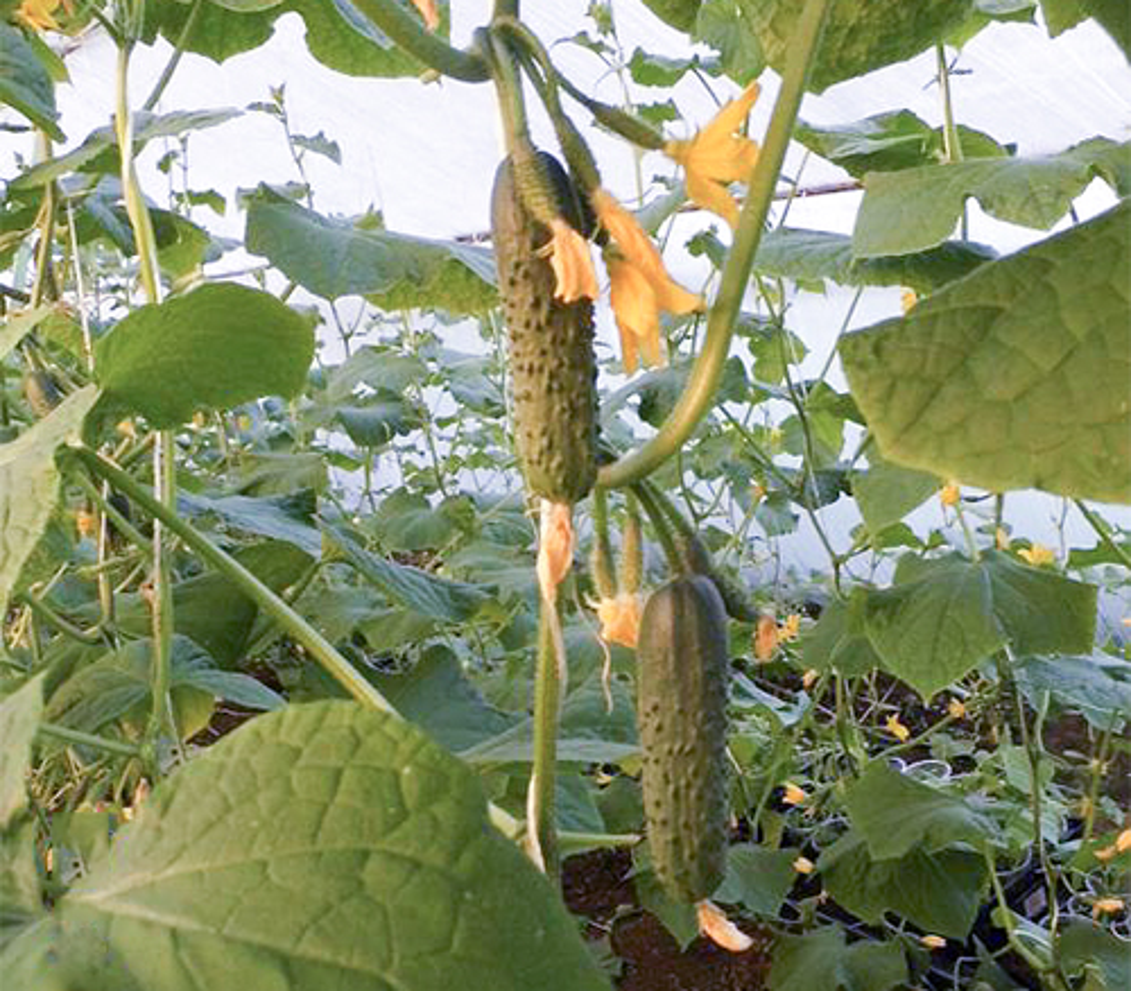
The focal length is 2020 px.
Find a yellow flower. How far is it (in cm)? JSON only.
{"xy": [639, 283], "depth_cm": 63.5}
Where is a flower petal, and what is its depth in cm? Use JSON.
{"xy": [634, 313], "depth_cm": 63.8}
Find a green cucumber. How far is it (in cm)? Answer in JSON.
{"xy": [546, 342], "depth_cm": 63.6}
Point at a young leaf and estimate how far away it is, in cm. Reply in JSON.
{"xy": [367, 259], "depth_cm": 91.4}
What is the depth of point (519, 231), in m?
0.629
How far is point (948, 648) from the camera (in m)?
1.090
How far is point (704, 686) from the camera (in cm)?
69.9
